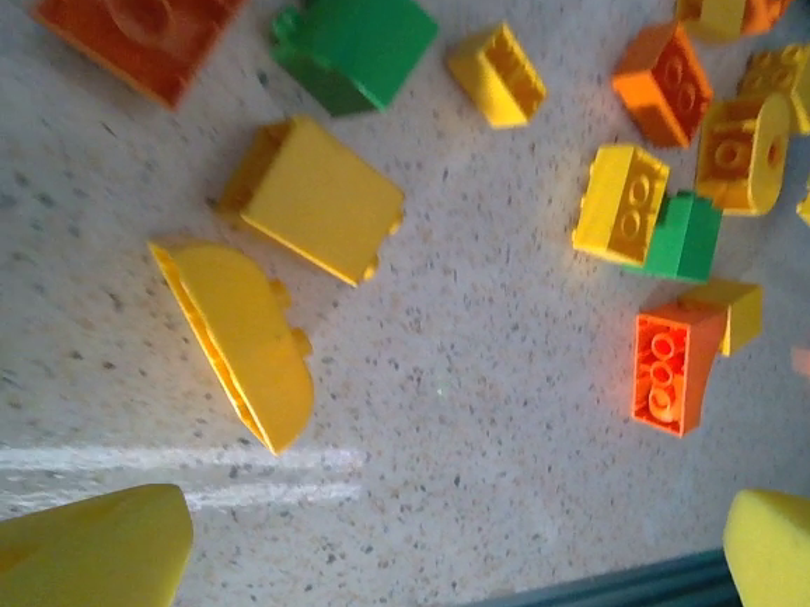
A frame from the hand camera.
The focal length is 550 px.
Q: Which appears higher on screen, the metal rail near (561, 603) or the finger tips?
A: In the image, the finger tips appear higher than the metal rail near (561, 603).
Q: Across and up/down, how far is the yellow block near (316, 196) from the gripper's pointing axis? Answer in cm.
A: Aligning the claw with the yellow block near (316, 196) in the end effector's frame takes 3.8 centimetres to the left and 3.5 centimetres up.
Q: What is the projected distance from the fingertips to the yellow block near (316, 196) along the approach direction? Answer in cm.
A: 7.6 centimetres in the pointing direction.
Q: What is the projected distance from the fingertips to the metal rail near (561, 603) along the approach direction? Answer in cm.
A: 13.7 centimetres in the pointing direction.
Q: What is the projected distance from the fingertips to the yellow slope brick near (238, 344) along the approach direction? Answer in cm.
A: 5.4 centimetres in the pointing direction.
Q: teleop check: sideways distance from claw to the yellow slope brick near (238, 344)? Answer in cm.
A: Roughly 5.7 centimetres to the left for the yellow slope brick near (238, 344).
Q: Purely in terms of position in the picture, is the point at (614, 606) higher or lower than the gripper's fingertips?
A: The point at (614, 606) is lower in the picture.
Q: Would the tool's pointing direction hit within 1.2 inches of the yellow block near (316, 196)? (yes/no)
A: no
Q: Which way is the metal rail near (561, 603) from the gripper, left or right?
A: Right for the metal rail near (561, 603).
